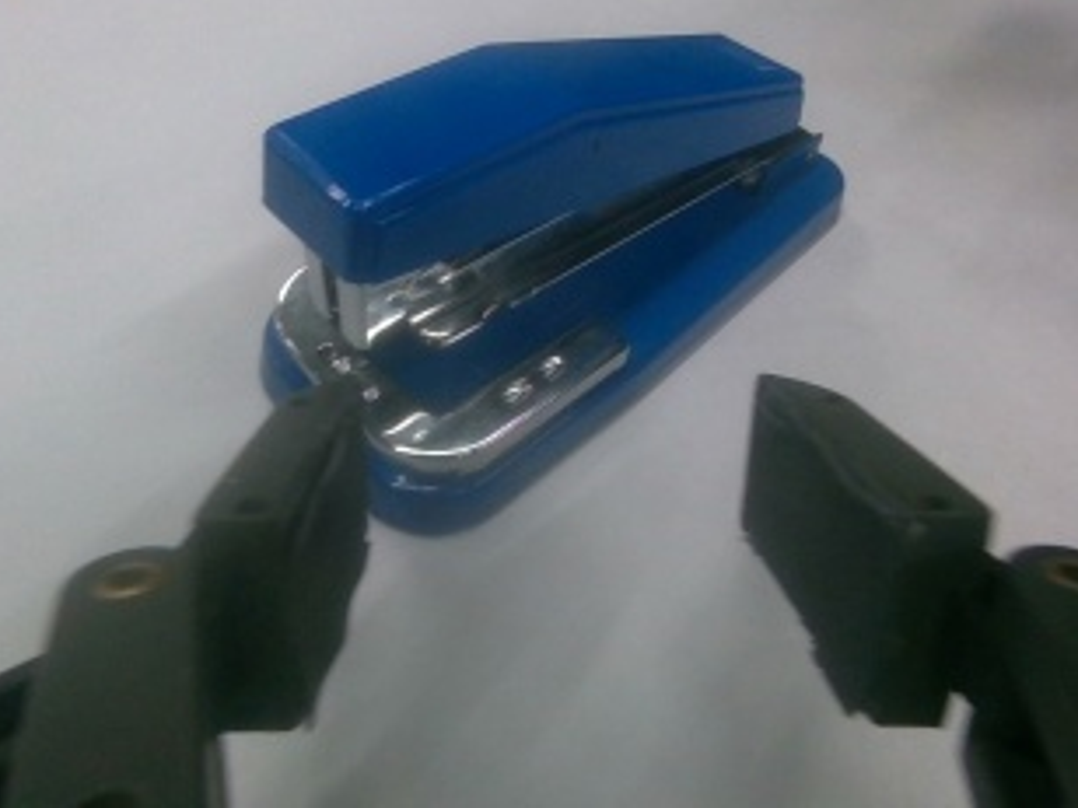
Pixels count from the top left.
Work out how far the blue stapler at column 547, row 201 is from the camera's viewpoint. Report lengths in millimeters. ~114 millimeters
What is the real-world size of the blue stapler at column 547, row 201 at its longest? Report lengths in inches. ~4.4 inches
